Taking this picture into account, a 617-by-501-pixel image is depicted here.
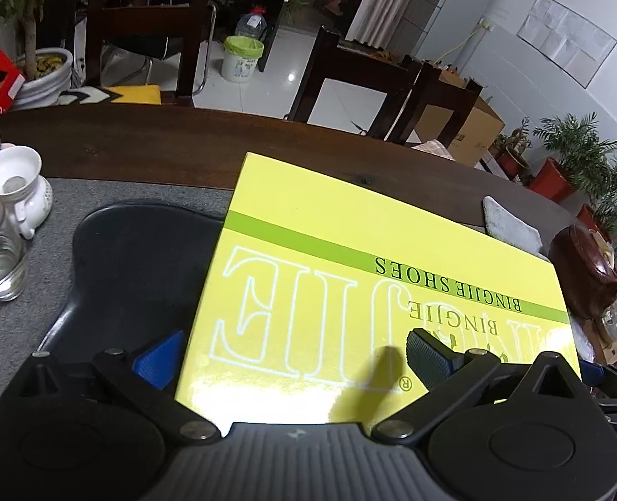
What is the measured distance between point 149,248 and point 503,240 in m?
0.646

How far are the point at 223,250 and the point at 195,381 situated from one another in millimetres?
62

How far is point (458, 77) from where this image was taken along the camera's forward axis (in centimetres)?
241.1

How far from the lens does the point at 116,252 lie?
1.093 ft

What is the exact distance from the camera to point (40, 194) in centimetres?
28.8

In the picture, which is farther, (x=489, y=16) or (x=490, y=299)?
(x=489, y=16)

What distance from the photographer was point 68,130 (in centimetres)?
41.1

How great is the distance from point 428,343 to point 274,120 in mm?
556

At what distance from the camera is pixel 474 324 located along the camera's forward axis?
17.6 cm

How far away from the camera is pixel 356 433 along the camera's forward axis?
0.204 ft

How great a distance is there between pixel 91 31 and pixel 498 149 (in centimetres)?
296.6

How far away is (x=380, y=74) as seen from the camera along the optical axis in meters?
1.011

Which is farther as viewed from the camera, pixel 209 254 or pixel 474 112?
pixel 474 112

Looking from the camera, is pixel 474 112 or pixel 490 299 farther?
pixel 474 112

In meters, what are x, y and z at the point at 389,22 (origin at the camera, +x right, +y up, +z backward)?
(0.937, 2.571, -3.090)

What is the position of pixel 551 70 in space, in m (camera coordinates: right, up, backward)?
(2.156, 1.578, -2.064)

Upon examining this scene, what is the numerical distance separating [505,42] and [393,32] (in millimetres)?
1309

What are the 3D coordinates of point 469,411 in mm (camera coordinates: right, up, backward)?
(38, -37, -65)

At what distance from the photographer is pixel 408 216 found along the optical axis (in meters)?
0.204

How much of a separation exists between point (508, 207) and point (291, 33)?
3.471 m

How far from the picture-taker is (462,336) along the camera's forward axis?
168 millimetres

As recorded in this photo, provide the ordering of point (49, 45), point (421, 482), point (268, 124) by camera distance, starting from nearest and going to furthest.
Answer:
1. point (421, 482)
2. point (268, 124)
3. point (49, 45)

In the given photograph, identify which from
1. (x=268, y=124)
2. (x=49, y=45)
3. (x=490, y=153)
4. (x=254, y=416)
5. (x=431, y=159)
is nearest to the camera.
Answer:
(x=254, y=416)
